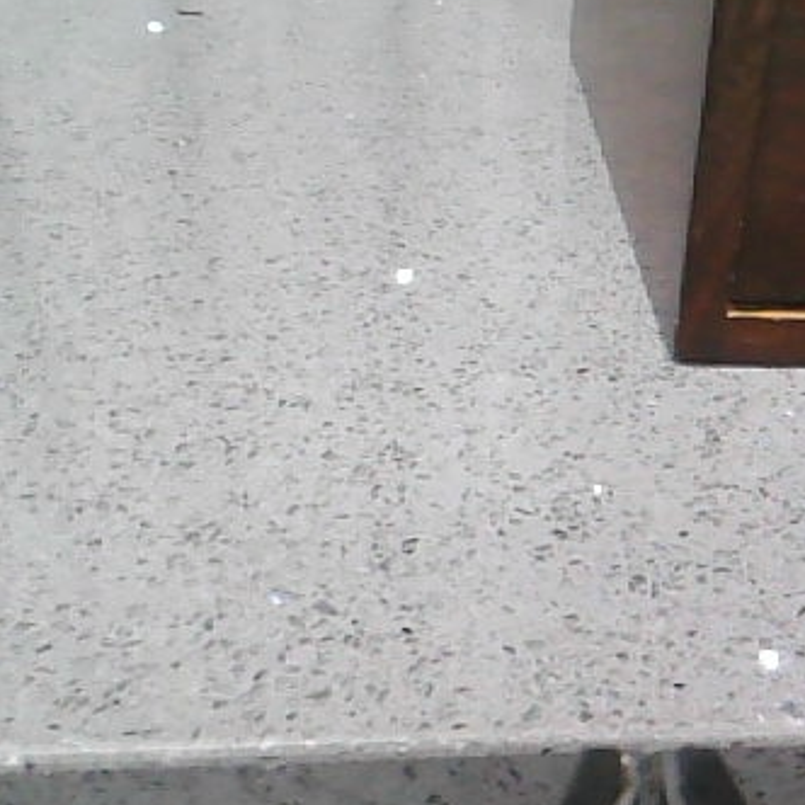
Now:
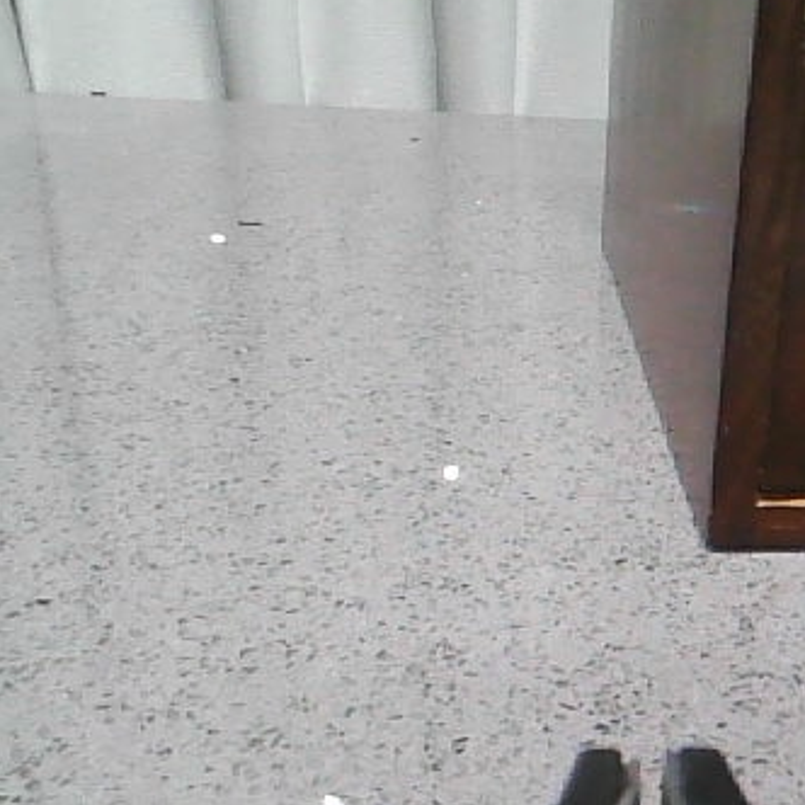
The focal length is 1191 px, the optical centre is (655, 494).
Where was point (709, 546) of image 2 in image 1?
[675, 359]
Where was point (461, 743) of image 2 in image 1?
[411, 543]
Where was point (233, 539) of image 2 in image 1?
[169, 334]
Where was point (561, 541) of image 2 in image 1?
[520, 349]
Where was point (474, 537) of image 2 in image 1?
[427, 341]
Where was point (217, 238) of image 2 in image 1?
[154, 27]
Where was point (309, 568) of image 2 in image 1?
[250, 366]
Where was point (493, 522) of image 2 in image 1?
[448, 327]
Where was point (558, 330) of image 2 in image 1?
[522, 137]
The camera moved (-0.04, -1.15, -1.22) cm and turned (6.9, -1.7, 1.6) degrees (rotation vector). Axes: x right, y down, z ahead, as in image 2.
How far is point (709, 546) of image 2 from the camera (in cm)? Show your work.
Match in image 1: (675, 359)
Lens distortion: small
Without the rotation = (675, 359) rotated by (-6.9, 1.7, -1.6) degrees = (708, 502)
Disparity in y = 502 - 546 = -44 px
Pixels from centre = 502 - 494 = 8 px
Depth = (focal length * move down - pixels from centre * move ahead) / disparity = (1191 * (-1.15) - 8 * (-1.22)) / (-44) = (-1369.65 - (-9.76)) / (-44) = -1359.89 / (-44) = 30.9 cm
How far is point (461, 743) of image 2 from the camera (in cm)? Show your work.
Match in image 1: (411, 543)
Lens distortion: small
Without the rotation = (411, 543) rotated by (-6.9, 1.7, -1.6) degrees = (448, 694)
Disparity in y = 694 - 743 = -49 px
Pixels from centre = 694 - 494 = 200 px
Depth = (focal length * move down - pixels from centre * move ahead) / disparity = (1191 * (-1.15) - 200 * (-1.22)) / (-49) = (-1369.65 - (-244)) / (-49) = -1125.65 / (-49) = 23.0 cm
